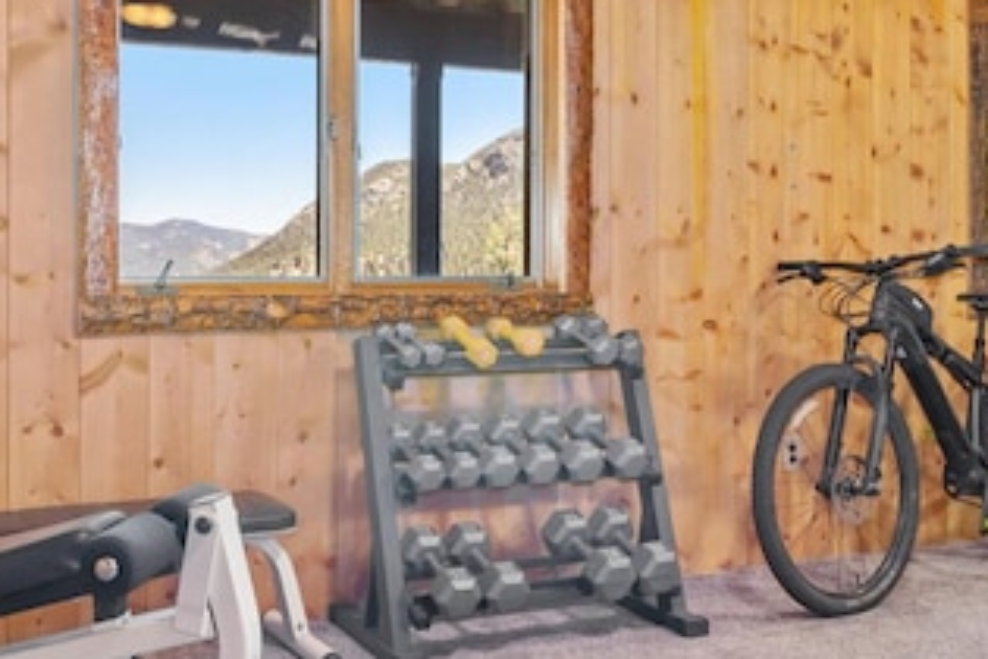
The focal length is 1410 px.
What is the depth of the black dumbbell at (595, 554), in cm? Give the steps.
Opposite edges: (599, 505), (599, 601)
Physical size ≈ 25.4 cm
Apparent size = 601 − 505 = 96 px
Depth = focal length × physical size / apparent size = 1410 × 25.4 / 96 = 373.1 cm
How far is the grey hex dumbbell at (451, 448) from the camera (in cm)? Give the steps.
Opposite edges: (457, 414), (457, 490)
Physical size ≈ 19.8 cm
Apparent size = 490 − 414 = 76 px
Depth = focal length × physical size / apparent size = 1410 × 19.8 / 76 = 367.3 cm
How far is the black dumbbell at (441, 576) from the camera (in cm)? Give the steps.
Opposite edges: (427, 526), (427, 625)
Physical size ≈ 25.2 cm
Apparent size = 625 − 526 = 99 px
Depth = focal length × physical size / apparent size = 1410 × 25.2 / 99 = 358.9 cm
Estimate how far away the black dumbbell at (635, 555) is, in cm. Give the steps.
Opposite edges: (583, 567), (679, 567)
Physical size ≈ 25.8 cm
Apparent size = 679 − 583 = 96 px
Depth = focal length × physical size / apparent size = 1410 × 25.8 / 96 = 378.9 cm
